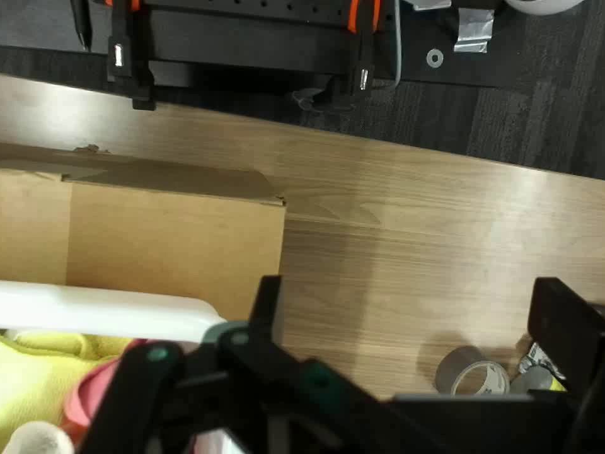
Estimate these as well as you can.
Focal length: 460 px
**Question:** Work out which of the spot at pixel (437,143) and the spot at pixel (174,235) is closer to the camera.
**Answer:** the spot at pixel (174,235)

**Question:** Work out which of the spot at pixel (455,295) and the spot at pixel (572,48) is closer to the camera.
**Answer:** the spot at pixel (455,295)

**Question:** Work out which of the spot at pixel (127,86) and the spot at pixel (575,171) is closer to the camera.
**Answer:** the spot at pixel (127,86)

**Question:** Find the depth of the spot at pixel (29,434).
**Answer:** 25.2 cm

**Question:** What distance separates the spot at pixel (575,171) from the spot at pixel (455,295)?
**Answer:** 105.5 cm

